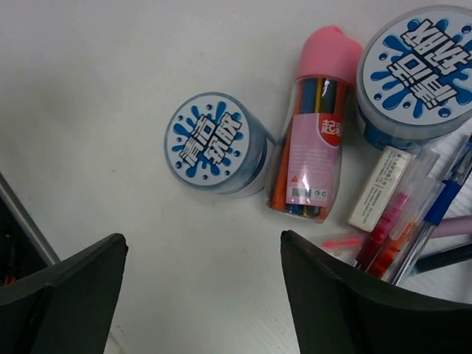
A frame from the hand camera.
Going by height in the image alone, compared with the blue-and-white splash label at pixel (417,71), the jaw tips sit lower.
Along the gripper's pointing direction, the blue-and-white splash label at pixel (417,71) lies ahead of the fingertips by 2.8 in.
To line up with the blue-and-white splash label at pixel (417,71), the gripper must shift right.
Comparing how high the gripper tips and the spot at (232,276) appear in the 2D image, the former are higher.
